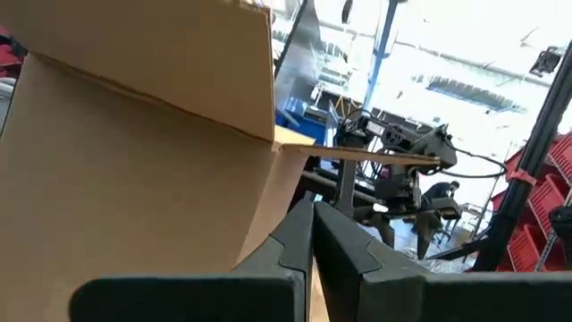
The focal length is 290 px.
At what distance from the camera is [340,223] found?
0.277ft

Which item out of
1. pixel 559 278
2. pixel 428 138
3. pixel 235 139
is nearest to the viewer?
pixel 559 278

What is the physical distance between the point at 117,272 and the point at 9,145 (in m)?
0.159

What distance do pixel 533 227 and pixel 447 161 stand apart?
1.848 m

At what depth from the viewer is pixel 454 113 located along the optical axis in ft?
14.574

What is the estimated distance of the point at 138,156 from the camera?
263 millimetres

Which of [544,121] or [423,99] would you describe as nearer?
[544,121]

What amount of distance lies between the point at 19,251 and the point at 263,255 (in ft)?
1.092

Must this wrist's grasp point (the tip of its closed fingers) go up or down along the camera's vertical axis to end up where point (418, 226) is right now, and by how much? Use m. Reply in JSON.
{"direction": "down", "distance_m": 0.091}

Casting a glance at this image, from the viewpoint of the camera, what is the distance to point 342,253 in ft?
0.226

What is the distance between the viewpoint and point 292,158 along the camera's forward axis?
30.9 centimetres

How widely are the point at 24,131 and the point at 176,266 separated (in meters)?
0.193

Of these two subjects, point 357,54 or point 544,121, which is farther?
point 357,54

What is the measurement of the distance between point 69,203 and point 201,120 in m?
0.150

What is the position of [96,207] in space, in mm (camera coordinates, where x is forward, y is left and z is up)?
(267, 179, -41)

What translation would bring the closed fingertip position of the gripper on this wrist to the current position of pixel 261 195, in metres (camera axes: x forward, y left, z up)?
(0.146, 0.034, -0.008)

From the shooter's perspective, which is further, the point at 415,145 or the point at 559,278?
the point at 415,145

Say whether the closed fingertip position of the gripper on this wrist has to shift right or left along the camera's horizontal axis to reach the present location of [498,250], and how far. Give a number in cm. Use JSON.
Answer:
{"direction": "right", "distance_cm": 47.5}

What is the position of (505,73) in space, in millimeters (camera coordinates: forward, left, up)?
(4115, -3120, 1301)

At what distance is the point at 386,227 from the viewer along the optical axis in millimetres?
533

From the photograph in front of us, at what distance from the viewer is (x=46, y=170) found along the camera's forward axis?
0.885ft

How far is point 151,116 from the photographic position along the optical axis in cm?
26.1

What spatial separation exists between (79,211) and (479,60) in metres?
5.168

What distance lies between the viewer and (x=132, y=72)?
9.11 inches

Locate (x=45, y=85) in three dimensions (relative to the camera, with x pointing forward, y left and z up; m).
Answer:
(0.269, 0.229, 0.074)

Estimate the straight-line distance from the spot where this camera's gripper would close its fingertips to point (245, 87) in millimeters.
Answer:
109

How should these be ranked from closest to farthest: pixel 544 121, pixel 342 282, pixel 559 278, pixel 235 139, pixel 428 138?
1. pixel 559 278
2. pixel 342 282
3. pixel 235 139
4. pixel 428 138
5. pixel 544 121
